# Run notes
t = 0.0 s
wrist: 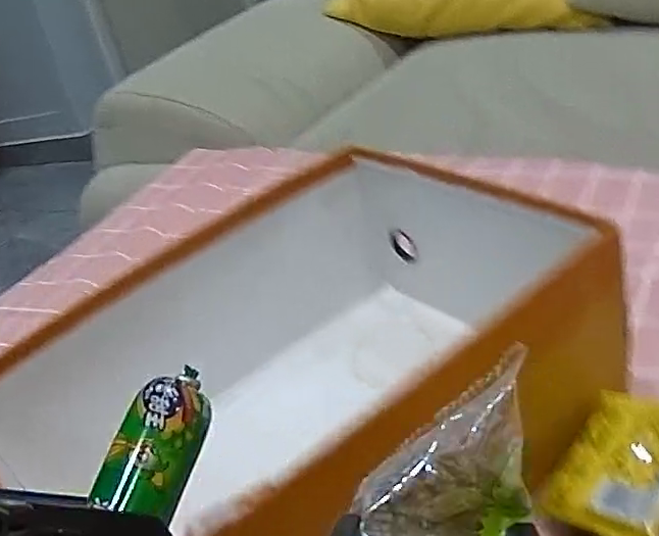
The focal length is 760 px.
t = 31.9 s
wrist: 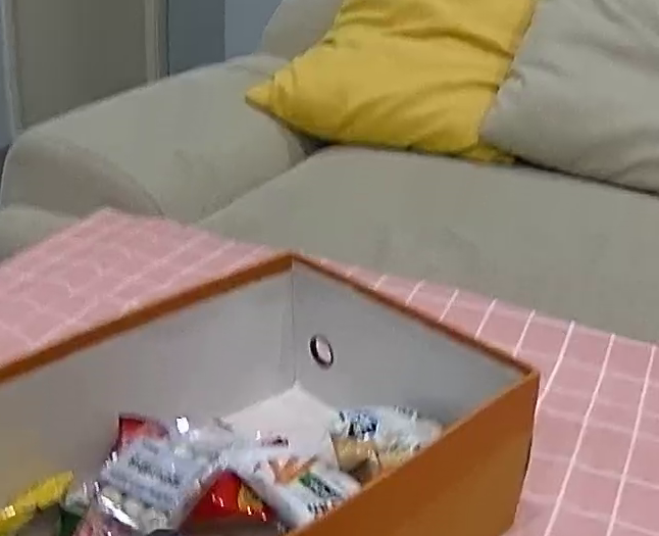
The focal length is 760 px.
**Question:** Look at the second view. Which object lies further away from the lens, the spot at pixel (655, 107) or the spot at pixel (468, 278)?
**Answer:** The spot at pixel (655, 107).

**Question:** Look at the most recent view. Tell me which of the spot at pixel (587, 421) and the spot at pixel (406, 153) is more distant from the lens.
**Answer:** The spot at pixel (406, 153).

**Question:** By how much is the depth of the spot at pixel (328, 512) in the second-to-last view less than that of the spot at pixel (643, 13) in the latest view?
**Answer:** 756 mm.

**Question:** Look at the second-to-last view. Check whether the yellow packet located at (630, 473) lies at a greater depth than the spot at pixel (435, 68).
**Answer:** No.

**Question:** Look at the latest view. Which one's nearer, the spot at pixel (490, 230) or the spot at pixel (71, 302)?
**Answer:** The spot at pixel (71, 302).

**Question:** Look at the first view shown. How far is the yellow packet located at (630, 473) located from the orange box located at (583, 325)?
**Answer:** Around 72 mm.

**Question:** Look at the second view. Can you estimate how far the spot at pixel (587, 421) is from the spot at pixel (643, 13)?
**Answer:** Around 757 mm.

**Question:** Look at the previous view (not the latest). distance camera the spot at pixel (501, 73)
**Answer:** Around 861 mm.

